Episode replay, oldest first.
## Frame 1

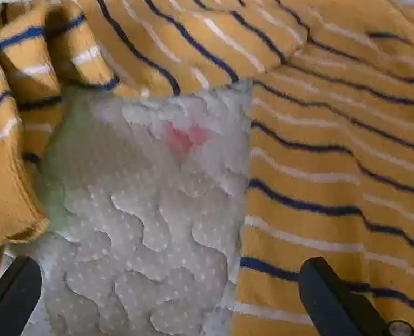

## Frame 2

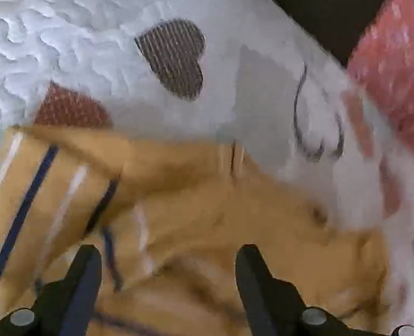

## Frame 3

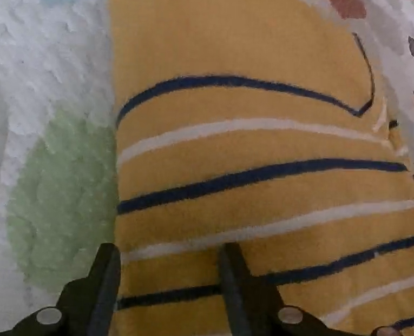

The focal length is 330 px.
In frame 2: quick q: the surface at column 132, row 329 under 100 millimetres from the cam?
no

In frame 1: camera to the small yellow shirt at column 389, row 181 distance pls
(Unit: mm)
approx. 195 millimetres

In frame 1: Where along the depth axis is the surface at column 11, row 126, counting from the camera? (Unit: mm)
approx. 138 millimetres

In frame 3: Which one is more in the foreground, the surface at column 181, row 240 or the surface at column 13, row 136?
the surface at column 181, row 240

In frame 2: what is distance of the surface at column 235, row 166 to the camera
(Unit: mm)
approx. 258 millimetres

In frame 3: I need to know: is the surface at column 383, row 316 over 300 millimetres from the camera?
no

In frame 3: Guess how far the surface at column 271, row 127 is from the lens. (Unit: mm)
approx. 135 millimetres

